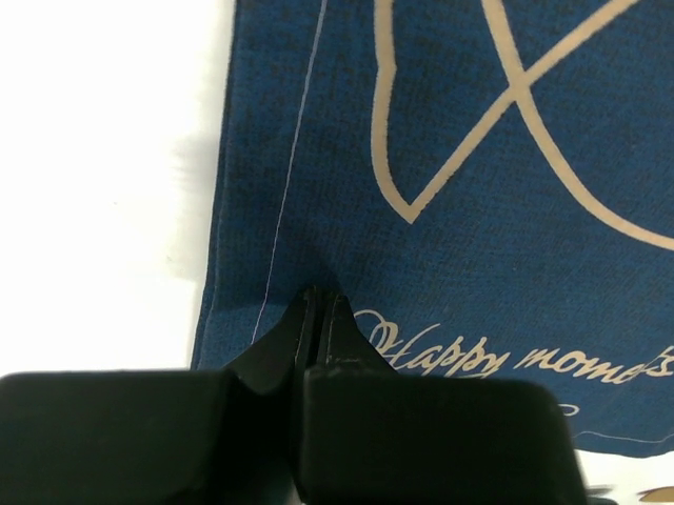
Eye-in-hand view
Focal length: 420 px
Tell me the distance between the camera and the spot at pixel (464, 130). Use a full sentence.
The depth of the spot at pixel (464, 130) is 4.4 in.
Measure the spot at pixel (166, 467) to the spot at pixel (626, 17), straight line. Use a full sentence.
Measured point to point, the spot at pixel (166, 467) and the spot at pixel (626, 17) are 5.1 in apart.
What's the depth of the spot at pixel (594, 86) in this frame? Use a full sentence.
Looking through the camera, the spot at pixel (594, 86) is about 4.3 in away.
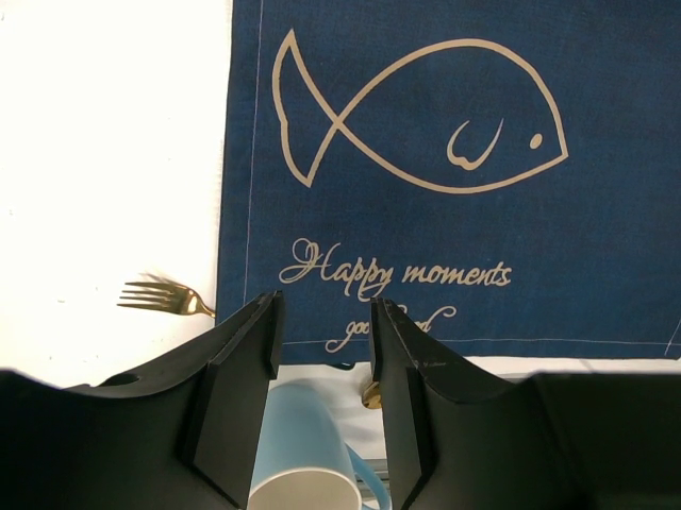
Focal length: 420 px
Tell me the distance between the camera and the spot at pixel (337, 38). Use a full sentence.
The depth of the spot at pixel (337, 38) is 10.6 in.
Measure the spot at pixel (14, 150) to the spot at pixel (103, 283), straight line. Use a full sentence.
Measured point to point, the spot at pixel (14, 150) and the spot at pixel (103, 283) are 4.0 in apart.
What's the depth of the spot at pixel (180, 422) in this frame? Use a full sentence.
Looking through the camera, the spot at pixel (180, 422) is about 2.6 in away.
